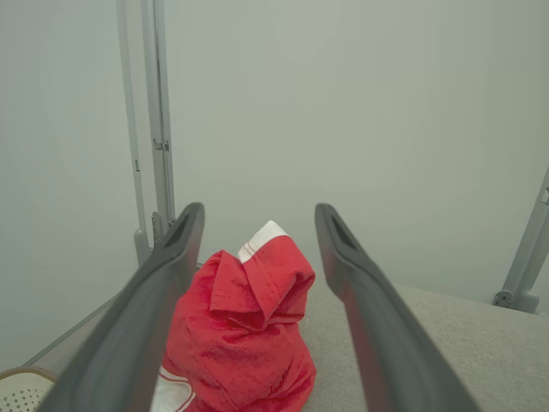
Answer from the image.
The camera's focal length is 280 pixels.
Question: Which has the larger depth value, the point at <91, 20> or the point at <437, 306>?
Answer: The point at <91, 20>

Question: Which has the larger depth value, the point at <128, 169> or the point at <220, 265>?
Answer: The point at <128, 169>

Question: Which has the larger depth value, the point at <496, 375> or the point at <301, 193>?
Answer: The point at <301, 193>

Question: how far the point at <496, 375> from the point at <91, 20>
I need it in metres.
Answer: Around 0.90 meters

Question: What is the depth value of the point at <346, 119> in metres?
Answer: Around 0.68 meters

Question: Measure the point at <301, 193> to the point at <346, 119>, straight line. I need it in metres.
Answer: Around 0.22 meters

